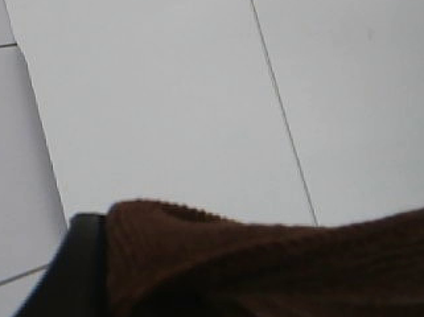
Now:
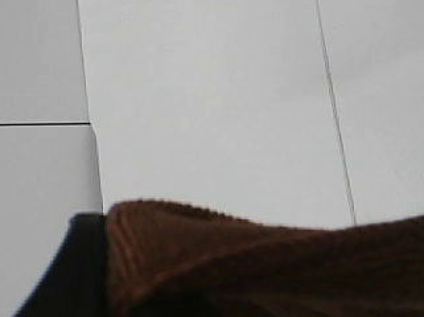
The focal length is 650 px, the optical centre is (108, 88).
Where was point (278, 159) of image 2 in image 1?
[200, 42]
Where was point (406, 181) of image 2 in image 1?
[320, 40]
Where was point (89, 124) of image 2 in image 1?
[15, 46]
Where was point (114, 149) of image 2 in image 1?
[44, 64]
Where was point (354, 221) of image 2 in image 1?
[277, 87]
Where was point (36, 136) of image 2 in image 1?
out of view
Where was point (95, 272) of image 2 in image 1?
on the gripper
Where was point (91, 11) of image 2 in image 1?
out of view
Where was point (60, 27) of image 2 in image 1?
out of view
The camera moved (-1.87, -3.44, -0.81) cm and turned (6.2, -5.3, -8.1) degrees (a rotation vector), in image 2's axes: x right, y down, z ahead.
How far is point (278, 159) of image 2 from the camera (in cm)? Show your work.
Same point in image 1: (200, 42)
Lens distortion: small
Corrected for the turn = (200, 42) rotated by (-6.2, 5.3, 8.1) degrees = (263, 130)
Parallax in y = 130 - 159 = -29 px
Pixels from centre = 130 - 88 = 42 px
Depth = (focal length * move down - pixels from centre * move ahead) / parallax = (650 * (-3.44) - 42 * (-0.81)) / (-29) = (-2236 - (-34.02)) / (-29) = -2201.98 / (-29) = 75.9 cm
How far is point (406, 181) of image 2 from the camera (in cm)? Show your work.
Same point in image 1: (320, 40)
Lens distortion: small
Corrected for the turn = (320, 40) rotated by (-6.2, 5.3, 8.1) degrees = (389, 146)
Parallax in y = 146 - 181 = -35 px
Pixels from centre = 146 - 88 = 58 px
Depth = (focal length * move down - pixels from centre * move ahead) / parallax = (650 * (-3.44) - 58 * (-0.81)) / (-35) = (-2236 - (-46.98)) / (-35) = -2189.02 / (-35) = 62.5 cm
